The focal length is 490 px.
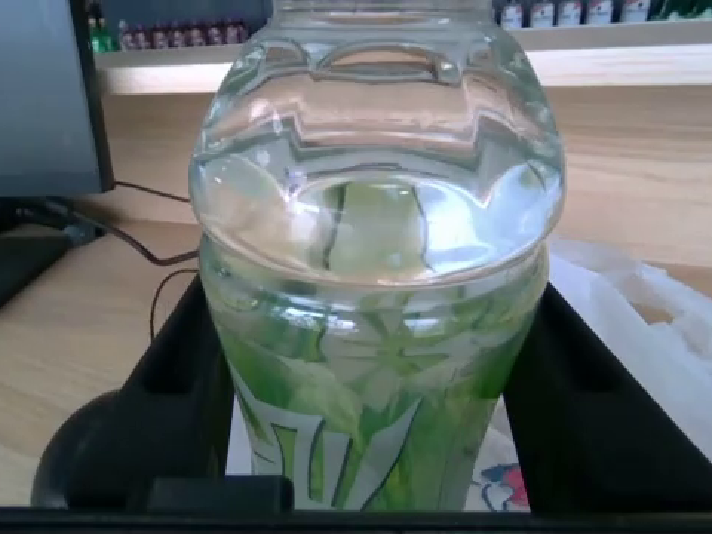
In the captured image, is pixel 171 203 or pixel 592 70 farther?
pixel 171 203

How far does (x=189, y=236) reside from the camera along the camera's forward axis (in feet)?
1.567

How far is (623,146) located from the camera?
368mm

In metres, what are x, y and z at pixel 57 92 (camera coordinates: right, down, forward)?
(-0.193, -0.113, 0.300)

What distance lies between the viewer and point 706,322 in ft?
0.757

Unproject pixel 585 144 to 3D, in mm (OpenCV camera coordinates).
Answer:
(173, -93, 374)

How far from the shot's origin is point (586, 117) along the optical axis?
1.198 ft

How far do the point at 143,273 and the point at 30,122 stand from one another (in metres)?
0.159

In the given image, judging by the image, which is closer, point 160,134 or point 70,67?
point 70,67

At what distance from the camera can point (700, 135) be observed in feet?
1.156

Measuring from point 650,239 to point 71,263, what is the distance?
1.677ft

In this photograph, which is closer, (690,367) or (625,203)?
(690,367)

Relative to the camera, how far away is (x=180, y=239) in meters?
0.474

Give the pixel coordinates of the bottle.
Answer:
(374,282)

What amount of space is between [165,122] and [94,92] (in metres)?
0.144

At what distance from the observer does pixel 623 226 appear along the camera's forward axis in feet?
1.302

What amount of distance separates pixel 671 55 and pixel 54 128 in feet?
1.224

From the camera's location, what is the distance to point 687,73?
0.896ft
